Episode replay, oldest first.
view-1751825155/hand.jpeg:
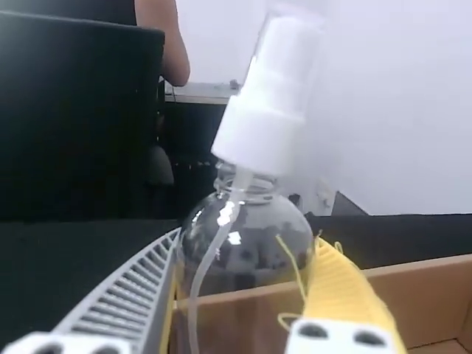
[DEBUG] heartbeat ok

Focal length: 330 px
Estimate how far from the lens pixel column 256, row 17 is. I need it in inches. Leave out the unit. 55.1
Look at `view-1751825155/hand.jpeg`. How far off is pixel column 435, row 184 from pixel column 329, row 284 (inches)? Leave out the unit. 33.6
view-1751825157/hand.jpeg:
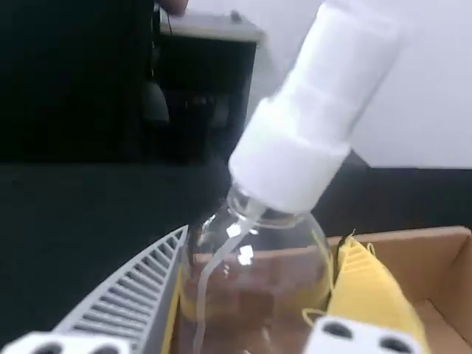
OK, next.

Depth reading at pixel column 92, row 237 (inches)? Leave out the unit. 11.0
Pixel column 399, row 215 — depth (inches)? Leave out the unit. 13.1
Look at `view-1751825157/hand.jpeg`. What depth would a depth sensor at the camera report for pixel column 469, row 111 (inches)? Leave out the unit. 28.4
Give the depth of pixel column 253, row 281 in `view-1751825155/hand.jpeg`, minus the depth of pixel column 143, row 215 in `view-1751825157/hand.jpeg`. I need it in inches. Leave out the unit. -8.6
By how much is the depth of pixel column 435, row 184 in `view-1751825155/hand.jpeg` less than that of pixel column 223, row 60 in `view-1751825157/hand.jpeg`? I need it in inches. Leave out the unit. 26.1
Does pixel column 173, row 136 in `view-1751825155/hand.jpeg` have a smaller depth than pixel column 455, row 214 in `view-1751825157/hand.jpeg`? No.
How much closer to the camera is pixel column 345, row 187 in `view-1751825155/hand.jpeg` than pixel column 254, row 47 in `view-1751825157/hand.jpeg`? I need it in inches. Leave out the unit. 7.9
